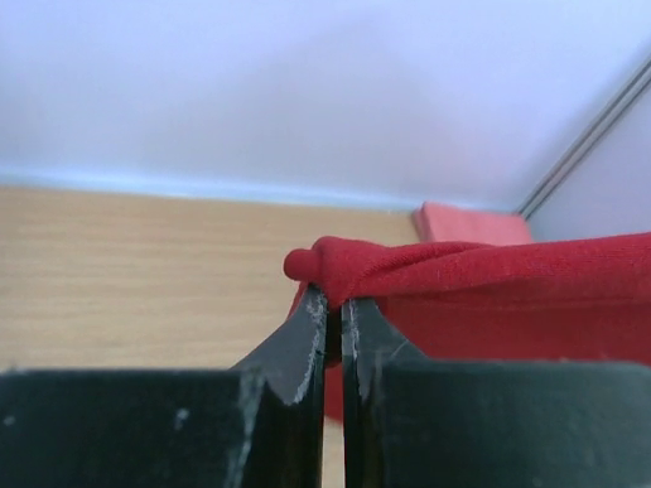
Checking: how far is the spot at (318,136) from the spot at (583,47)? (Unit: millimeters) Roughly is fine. ~480 mm
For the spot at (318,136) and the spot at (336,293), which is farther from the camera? The spot at (318,136)
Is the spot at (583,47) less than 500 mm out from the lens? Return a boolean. False
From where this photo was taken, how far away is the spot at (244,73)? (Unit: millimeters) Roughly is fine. ~726 mm
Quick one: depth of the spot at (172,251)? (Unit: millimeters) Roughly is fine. ~776 mm
